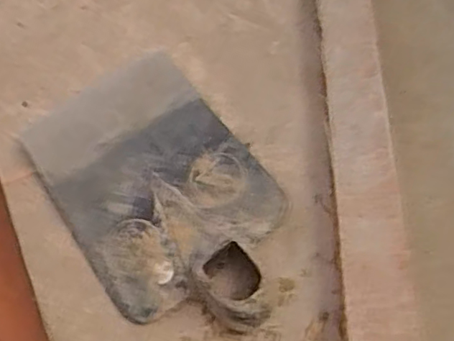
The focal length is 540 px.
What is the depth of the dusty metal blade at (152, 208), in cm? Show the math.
Edge pixels: (101, 80), (250, 329)
Physical size ~ 26.5 cm
Apparent size = sqrt((250 - 101)**2 + (329 - 80)**2) = 290 px
Distance from the camera = focal length * physical size / apparent size = 540 * 26.5 / 290 = 49.3 cm
